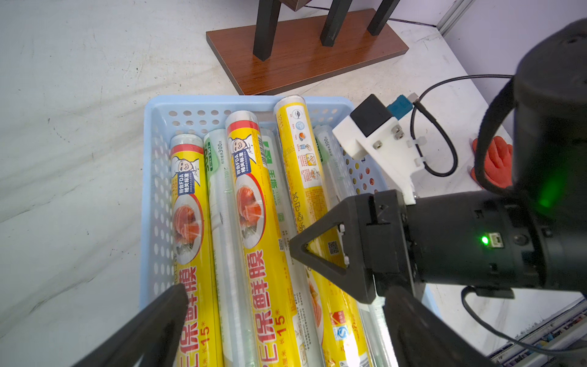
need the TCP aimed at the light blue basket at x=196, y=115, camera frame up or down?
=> Up
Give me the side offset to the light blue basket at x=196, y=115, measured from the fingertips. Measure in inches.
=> 4.2 in to the left
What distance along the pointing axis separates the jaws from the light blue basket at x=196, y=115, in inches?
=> About 7.2 in
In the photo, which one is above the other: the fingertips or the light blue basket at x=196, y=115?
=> The light blue basket at x=196, y=115
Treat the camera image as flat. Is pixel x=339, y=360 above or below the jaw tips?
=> Below
